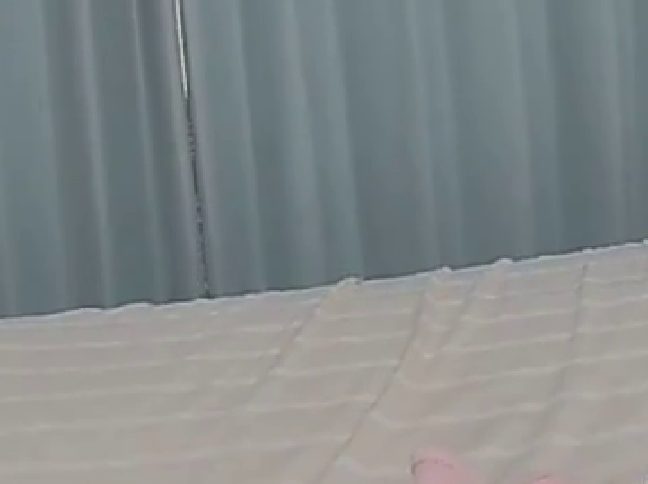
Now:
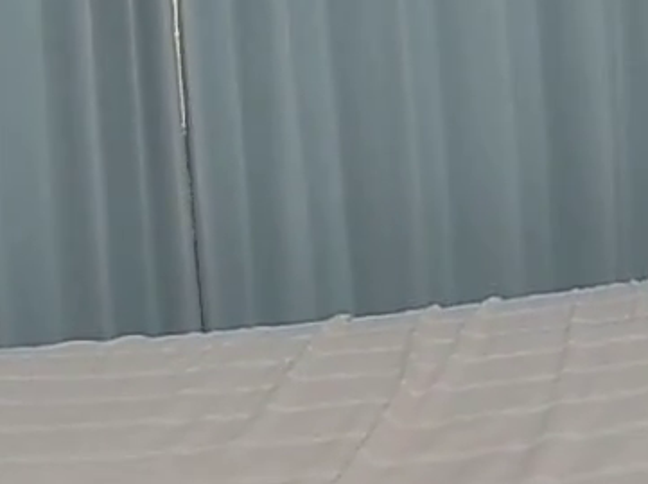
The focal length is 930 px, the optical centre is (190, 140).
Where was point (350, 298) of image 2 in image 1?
[359, 261]
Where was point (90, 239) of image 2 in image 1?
[93, 208]
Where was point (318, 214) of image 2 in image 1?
[325, 178]
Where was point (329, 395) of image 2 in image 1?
[339, 358]
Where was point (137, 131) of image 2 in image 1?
[139, 97]
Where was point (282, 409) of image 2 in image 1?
[292, 373]
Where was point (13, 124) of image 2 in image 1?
[14, 92]
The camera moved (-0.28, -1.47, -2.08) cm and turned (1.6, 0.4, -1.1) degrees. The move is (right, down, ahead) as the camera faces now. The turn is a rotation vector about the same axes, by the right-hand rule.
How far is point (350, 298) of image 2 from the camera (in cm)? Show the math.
Match in image 1: (359, 261)
Lens distortion: small
Corrected for the turn = (359, 261) rotated by (-1.6, -0.4, 1.1) degrees = (350, 291)
Shift in y = 291 − 298 = -7 px, too small to triangulate
Depth by eye ≈ 153.6 cm
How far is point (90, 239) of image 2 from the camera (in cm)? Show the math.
Match in image 1: (93, 208)
Lens distortion: small
Corrected for the turn = (93, 208) rotated by (-1.6, -0.4, 1.1) degrees = (85, 232)
Shift in y = 232 − 239 = -7 px, too small to triangulate
Depth by eye ≈ 144.1 cm
